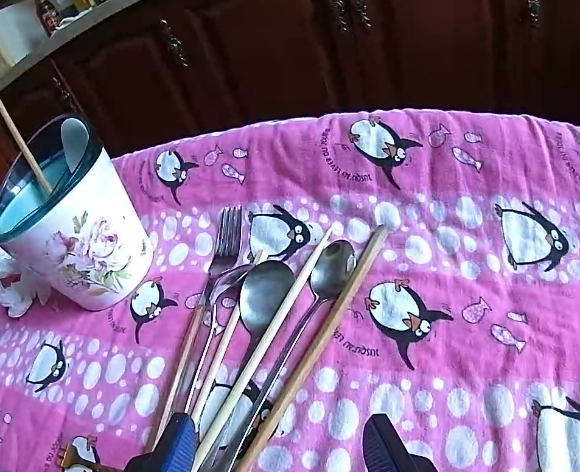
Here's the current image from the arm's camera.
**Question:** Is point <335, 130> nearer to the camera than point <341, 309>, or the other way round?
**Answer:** point <341, 309>

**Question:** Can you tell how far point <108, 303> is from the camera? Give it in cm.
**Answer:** 29.6cm

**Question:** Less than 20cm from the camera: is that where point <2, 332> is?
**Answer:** nope

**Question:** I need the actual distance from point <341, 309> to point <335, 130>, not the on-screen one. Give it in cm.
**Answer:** 15.1cm

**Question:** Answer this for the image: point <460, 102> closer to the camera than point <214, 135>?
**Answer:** nope

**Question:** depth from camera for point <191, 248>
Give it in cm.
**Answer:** 31.6cm

